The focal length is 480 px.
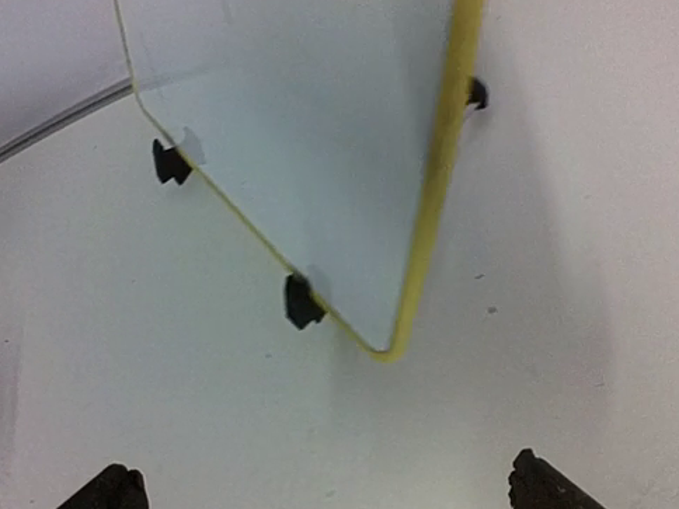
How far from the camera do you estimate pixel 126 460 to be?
29.0 cm

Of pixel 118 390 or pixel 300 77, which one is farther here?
pixel 118 390

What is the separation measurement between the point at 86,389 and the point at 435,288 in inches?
10.50

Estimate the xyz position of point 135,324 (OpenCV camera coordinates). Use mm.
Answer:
(-145, 50, 320)

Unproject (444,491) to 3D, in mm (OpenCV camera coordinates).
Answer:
(52, 117, 216)

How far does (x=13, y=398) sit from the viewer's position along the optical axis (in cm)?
35.8

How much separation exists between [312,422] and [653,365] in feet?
0.589

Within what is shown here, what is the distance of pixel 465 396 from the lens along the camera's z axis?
0.227 m

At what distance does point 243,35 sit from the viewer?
0.174 m

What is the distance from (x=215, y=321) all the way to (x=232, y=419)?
0.206 feet

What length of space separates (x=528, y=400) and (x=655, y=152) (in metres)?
0.151

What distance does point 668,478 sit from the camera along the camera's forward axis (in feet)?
0.576

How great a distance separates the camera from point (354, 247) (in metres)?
0.184

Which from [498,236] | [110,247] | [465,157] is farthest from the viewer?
[110,247]

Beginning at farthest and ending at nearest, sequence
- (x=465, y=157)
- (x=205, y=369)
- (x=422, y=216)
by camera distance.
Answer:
1. (x=205, y=369)
2. (x=465, y=157)
3. (x=422, y=216)

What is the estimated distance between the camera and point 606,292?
21.5cm

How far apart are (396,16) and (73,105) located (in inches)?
20.09

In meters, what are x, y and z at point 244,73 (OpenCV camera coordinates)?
(-0.039, -0.075, 0.188)

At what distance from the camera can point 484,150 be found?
263 mm

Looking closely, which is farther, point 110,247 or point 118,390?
point 110,247

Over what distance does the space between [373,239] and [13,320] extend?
396 mm

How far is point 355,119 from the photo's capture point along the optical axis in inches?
5.62

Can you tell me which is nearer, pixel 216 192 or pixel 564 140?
pixel 564 140
